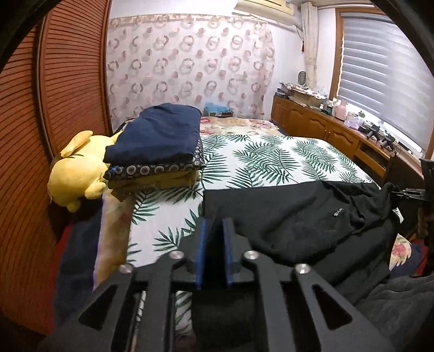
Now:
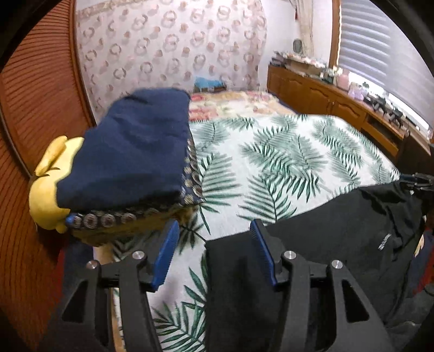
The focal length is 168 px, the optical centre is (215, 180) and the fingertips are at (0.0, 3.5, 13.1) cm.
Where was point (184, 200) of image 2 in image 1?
[194, 163]
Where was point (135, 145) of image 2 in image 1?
[162, 135]
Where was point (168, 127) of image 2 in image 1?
[185, 128]
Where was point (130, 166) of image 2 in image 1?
[163, 142]
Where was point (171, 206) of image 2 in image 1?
[186, 164]
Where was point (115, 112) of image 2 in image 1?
[146, 115]
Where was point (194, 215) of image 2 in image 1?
[196, 183]
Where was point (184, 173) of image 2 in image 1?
[195, 152]
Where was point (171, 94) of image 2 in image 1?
[187, 109]
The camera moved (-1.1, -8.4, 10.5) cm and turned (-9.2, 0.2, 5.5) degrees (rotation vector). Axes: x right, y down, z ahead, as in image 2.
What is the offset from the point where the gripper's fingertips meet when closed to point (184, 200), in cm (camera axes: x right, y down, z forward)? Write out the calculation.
In image 1: (194, 163)
Lens distortion: small
With the camera's turn undone = (194, 163) rotated by (9.2, -0.2, -5.5) degrees = (190, 137)
Parallax in y = 137 - 200 = -63 px
Pixels from centre = 137 - 180 = -43 px
Depth = (focal length × move down - pixels from centre × move ahead) / parallax = (168 × (-8.4) - (-43) × 10.5) / (-63) = (-1411.2 - (-451.5)) / (-63) = -959.7 / (-63) = 15.2 cm
Right of the camera = (x - centre x) × depth / focal length = (184 - 215) × 15.2 / 168 = -2.8 cm
Down from the camera = (y - centre y) × depth / focal length = (200 - 180) × 15.2 / 168 = 1.8 cm
From the fingertips = (right, down, depth) - fingertips = (-2.8, 1.8, 15.2) - (0.0, 3.5, 13.1) = (-2.8, -1.7, 2.1) cm
Would the fingertips close on that exact spot? no
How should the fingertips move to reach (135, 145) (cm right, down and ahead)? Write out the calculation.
In image 1: (162, 135)
Lens distortion: large, but it has little effect on this depth
With the camera's turn undone = (162, 135) rotated by (9.2, -0.2, -5.5) degrees = (153, 110)
Parallax in y = 110 - 145 = -35 px
Pixels from centre = 110 - 180 = -70 px
Depth = (focal length × move down - pixels from centre × move ahead) / parallax = (168 × (-8.4) - (-70) × 10.5) / (-35) = (-1411.2 - (-735)) / (-35) = -676.2 / (-35) = 19.3 cm
Right of the camera ≈ -10.2 cm
Down from the camera ≈ -4.5 cm
From the fingertips = (right, down, depth) - fingertips = (-10.2, -4.5, 19.3) - (0.0, 3.5, 13.1) = (-10.2, -8.0, 6.2) cm
Would the fingertips close on that exact spot? no
